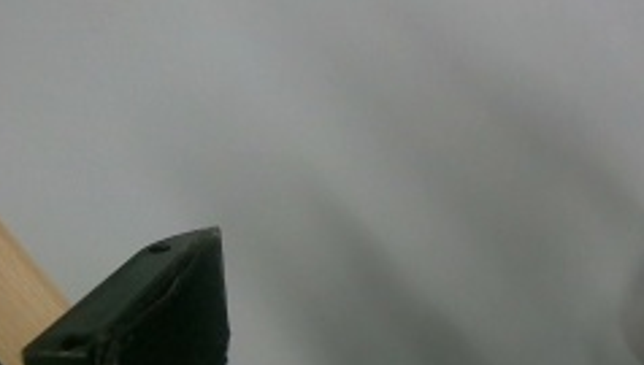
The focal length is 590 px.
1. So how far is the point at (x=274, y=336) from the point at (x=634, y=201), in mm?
approximately 117 millimeters
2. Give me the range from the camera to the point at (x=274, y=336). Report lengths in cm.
approximately 17.2 centimeters
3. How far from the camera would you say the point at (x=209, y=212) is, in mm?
approximately 184 millimeters
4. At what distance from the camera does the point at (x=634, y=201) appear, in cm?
approximately 17.2 centimeters
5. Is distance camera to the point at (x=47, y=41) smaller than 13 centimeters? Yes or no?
no
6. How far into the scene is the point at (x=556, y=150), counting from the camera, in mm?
approximately 179 millimeters
